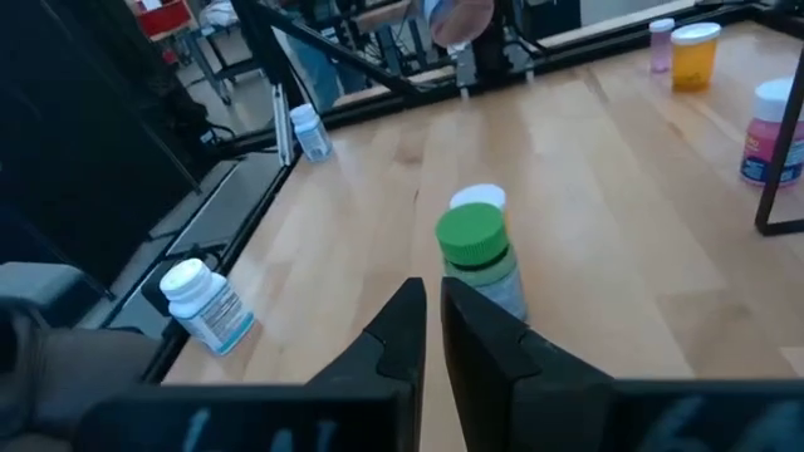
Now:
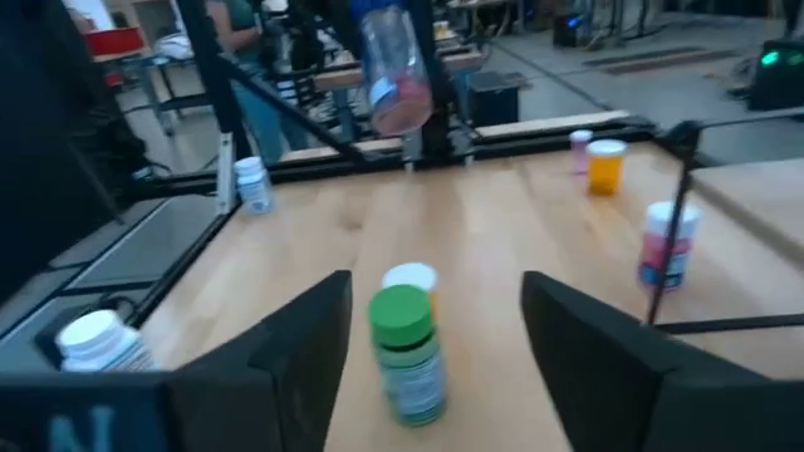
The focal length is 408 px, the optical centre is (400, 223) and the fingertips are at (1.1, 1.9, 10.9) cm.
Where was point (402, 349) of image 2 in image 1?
[476, 267]
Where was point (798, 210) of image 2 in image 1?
out of view
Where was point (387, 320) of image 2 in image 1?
[457, 239]
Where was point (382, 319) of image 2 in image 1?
[452, 238]
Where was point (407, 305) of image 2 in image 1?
[478, 222]
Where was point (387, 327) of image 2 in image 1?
[458, 245]
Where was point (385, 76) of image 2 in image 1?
out of view
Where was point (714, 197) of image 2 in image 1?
out of view
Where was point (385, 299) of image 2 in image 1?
[453, 217]
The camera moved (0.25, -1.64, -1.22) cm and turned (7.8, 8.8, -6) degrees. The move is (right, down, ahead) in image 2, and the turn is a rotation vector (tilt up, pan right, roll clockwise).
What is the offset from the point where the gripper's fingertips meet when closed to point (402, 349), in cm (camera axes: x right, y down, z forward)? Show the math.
In image 1: (476, 267)
Lens distortion: small
With the camera's turn undone = (476, 267) rotated by (-7.8, -8.8, 6) degrees = (406, 328)
Parallax in y = 328 − 349 = -21 px
Pixels from centre = 328 − 223 = 105 px
Depth = (focal length × move down − pixels from centre × move ahead) / parallax = (408 × (-1.64) − 105 × (-1.22)) / (-21) = (-669.12 − (-128.1)) / (-21) = -541.02 / (-21) = 25.8 cm
Right of the camera = (x − centre x) × depth / focal length = (402 − 400) × 25.8 / 408 = 0.1 cm
Down from the camera = (y − centre y) × depth / focal length = (349 − 223) × 25.8 / 408 = 8.0 cm
Offset = (right, down, depth) − fingertips = (0.1, 8.0, 25.8) − (1.1, 1.9, 10.9) = (-1.0, 6.1, 14.9) cm
Between the fingers? no
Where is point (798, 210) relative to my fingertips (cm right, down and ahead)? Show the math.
In image 1: out of view, so can't triangulate
Depth by eye ≈ 21.5 cm
Right of the camera ≈ 21.3 cm
Down from the camera ≈ -0.7 cm
Offset = (right, down, depth) − fingertips = (21.3, -0.7, 21.5) − (1.1, 1.9, 10.9) = (20.2, -2.6, 10.6) cm
Between the fingers? no
